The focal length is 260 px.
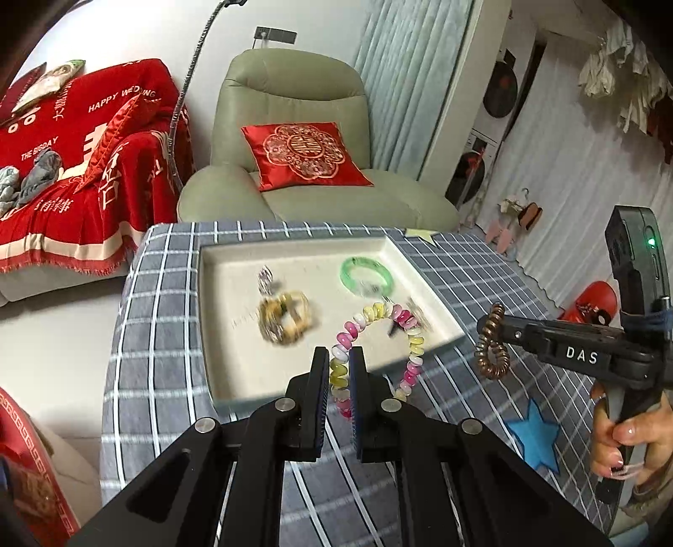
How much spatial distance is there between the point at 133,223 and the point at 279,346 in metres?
0.711

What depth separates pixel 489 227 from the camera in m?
2.157

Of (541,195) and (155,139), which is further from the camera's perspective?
(541,195)

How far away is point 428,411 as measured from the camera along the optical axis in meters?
0.239

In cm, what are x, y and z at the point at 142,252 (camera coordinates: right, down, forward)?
(-29.8, -5.4, 30.7)

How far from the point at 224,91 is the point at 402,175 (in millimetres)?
955

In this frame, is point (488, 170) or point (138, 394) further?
point (488, 170)

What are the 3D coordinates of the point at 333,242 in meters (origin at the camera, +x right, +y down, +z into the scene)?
(-0.009, -0.067, 0.386)

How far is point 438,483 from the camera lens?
1.71 inches

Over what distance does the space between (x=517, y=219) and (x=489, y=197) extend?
1.293 ft

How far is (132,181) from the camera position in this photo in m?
0.521

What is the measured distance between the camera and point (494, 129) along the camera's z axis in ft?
5.063

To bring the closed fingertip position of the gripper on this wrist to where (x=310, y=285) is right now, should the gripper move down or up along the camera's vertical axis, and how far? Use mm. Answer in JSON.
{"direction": "up", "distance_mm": 38}

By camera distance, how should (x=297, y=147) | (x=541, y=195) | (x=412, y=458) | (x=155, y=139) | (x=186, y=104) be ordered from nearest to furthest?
(x=412, y=458) < (x=155, y=139) < (x=297, y=147) < (x=186, y=104) < (x=541, y=195)

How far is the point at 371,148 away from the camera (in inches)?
50.85

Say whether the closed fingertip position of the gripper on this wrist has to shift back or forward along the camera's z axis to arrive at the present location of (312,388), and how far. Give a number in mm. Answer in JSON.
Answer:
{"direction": "back", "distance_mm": 45}

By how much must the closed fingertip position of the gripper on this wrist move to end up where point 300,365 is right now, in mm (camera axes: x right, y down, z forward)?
(-38, 42, 116)

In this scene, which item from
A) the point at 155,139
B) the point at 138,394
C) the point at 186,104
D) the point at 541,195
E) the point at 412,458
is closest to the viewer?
the point at 412,458

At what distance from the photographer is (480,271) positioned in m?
0.495

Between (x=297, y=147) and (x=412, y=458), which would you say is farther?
(x=297, y=147)

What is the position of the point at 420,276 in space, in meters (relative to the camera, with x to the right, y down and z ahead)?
(0.117, -0.016, 0.365)

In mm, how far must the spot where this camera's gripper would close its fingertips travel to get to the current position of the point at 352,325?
18

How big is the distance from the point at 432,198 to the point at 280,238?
795 mm

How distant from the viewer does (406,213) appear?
82.9 cm

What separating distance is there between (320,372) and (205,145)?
5.348 feet

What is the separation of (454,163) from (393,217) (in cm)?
84.0

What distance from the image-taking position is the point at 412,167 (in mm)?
1180
